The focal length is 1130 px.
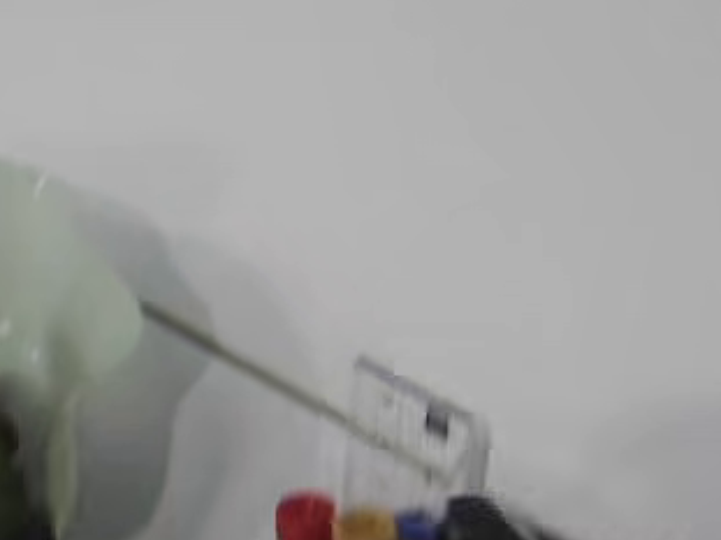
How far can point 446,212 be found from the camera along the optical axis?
434 mm

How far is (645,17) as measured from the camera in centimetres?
49.5

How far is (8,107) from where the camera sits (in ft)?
1.706

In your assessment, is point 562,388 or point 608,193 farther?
point 608,193

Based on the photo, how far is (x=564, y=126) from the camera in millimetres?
457

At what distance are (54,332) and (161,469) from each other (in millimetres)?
63

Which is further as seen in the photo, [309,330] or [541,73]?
[541,73]

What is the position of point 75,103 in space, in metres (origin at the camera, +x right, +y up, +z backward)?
(-0.131, 0.077, -0.515)

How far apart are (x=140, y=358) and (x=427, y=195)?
126 millimetres

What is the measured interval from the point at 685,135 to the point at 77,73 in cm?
27.2

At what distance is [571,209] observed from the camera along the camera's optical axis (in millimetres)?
426

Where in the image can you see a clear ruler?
[413, 436]

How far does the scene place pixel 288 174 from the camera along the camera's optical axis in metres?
0.461

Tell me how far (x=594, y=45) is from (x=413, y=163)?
0.096 meters

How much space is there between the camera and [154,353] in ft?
1.335

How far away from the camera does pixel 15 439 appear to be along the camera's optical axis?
1.174ft

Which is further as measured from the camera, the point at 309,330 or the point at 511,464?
the point at 309,330

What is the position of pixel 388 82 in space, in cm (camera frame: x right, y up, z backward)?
(1.2, 8.0, -49.1)
